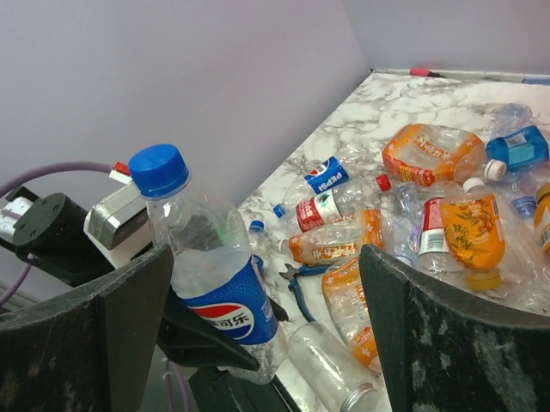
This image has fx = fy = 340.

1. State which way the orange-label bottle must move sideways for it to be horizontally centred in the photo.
left
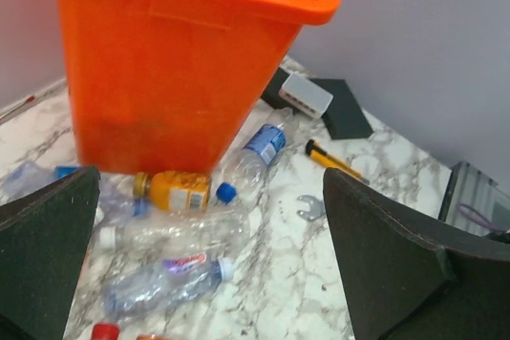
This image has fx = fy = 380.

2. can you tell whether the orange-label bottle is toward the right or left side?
left
